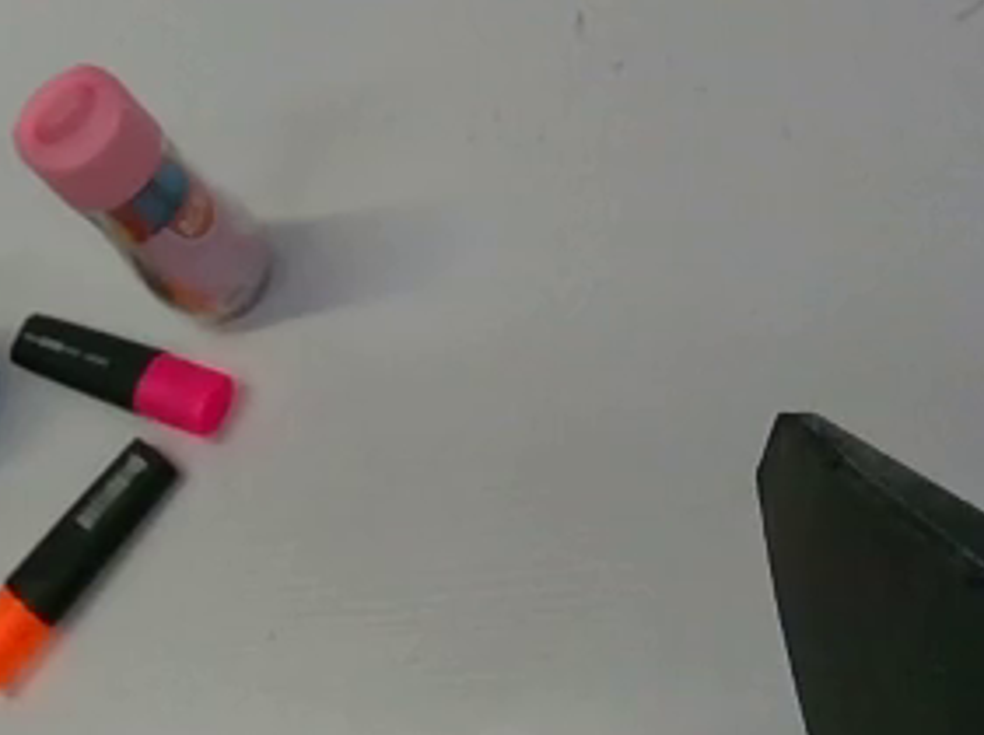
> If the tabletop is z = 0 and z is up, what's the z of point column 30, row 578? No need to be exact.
15 mm
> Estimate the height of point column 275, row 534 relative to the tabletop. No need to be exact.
0 mm
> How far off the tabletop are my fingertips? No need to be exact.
307 mm
